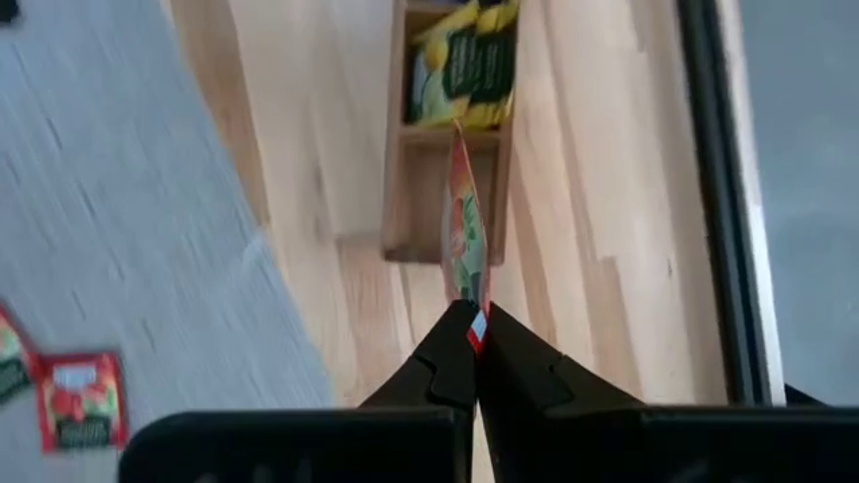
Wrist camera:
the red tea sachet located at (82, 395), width Around 6.4 centimeters across.
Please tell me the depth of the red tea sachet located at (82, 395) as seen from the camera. Around 32.9 centimeters.
